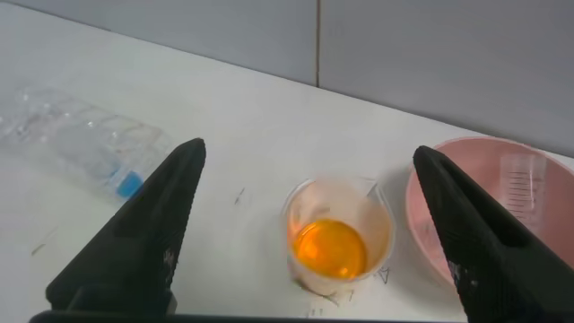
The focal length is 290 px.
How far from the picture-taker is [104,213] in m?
0.340

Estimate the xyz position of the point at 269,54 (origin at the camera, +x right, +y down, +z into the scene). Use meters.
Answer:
(-0.021, -0.153, 0.403)

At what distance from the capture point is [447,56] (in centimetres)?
29.6

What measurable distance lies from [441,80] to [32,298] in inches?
19.40

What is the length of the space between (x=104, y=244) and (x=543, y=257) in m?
0.109

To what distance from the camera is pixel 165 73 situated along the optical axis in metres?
0.461

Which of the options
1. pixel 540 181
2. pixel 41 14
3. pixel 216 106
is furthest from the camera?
pixel 41 14

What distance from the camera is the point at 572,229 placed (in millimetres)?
239

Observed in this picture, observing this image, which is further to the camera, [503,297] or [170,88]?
[170,88]

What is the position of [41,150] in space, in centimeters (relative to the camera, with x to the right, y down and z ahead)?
(-33.9, -2.0, 40.1)

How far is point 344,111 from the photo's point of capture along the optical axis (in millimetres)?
388

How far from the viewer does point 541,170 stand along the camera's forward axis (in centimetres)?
25.4

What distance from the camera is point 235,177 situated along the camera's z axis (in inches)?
13.82

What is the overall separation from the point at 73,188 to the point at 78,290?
1.226ft

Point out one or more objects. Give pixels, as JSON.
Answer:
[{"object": "emptied clear tube", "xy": [526, 179]}, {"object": "beaker", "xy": [339, 235]}]

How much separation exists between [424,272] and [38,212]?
442mm

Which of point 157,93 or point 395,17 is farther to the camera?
point 157,93

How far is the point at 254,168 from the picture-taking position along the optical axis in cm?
35.5
